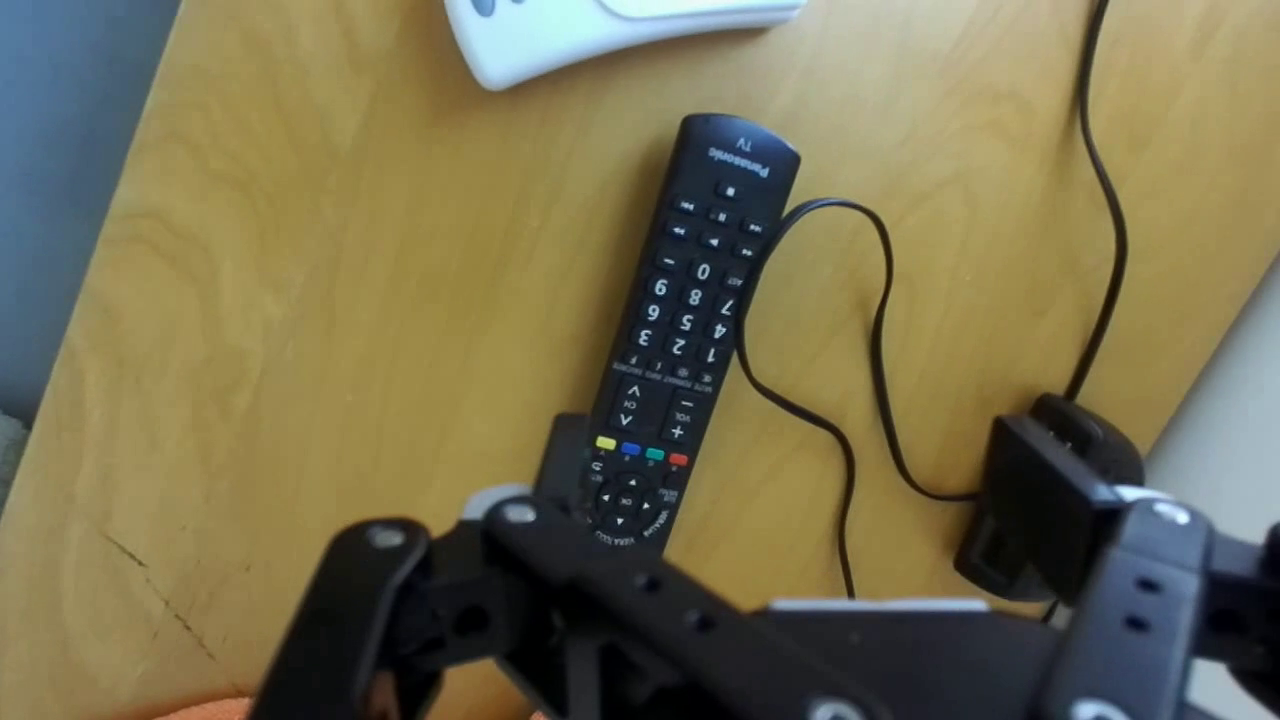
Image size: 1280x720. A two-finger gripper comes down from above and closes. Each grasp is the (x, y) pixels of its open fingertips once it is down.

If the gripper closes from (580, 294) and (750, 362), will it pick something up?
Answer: Yes

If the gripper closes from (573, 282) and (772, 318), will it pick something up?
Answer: Yes

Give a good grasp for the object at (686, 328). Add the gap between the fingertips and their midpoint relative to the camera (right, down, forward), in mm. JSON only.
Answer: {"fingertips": [[590, 303], [744, 346]], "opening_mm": 71, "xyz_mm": [11, -16, 314]}

